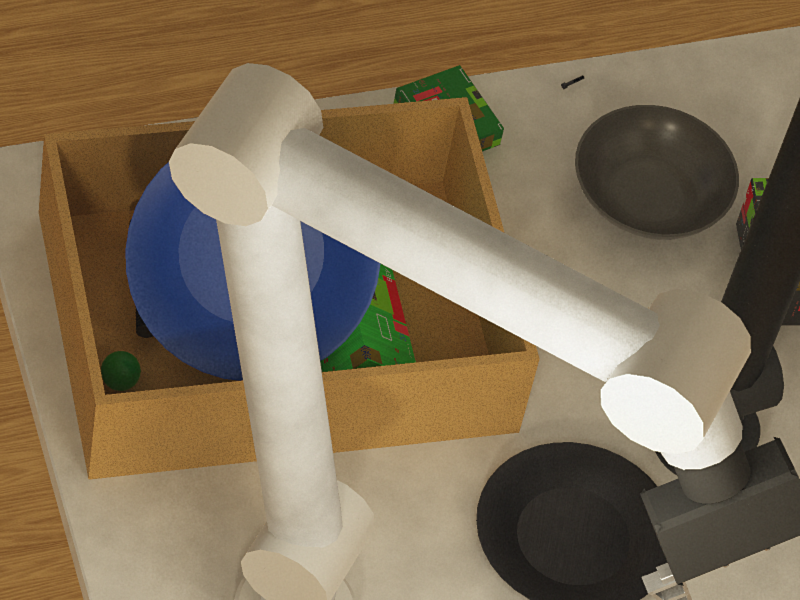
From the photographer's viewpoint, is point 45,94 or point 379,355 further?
point 45,94

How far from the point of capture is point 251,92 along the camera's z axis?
8.513 feet

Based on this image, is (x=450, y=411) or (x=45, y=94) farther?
(x=45, y=94)

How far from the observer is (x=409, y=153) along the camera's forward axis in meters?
3.349

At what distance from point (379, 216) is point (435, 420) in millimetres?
642

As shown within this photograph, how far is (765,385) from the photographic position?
3.151 metres

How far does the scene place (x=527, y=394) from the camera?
3191 mm

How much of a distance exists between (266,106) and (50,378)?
2.281 feet

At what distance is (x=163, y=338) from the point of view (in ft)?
10.319

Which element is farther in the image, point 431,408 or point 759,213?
point 431,408

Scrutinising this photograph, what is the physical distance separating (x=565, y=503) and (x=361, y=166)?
0.693 meters

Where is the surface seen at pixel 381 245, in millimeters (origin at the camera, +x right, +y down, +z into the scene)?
(-14, -40, 2585)

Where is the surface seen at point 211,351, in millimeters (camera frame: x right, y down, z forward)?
(-169, 46, 3160)

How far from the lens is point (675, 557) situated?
2.661 metres

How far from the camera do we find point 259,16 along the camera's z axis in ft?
14.857

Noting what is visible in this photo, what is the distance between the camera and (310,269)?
3.171 meters

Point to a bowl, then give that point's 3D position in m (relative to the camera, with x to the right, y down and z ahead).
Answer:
[656,172], at (0.250, -0.124, 3.436)

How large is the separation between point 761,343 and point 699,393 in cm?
54.5
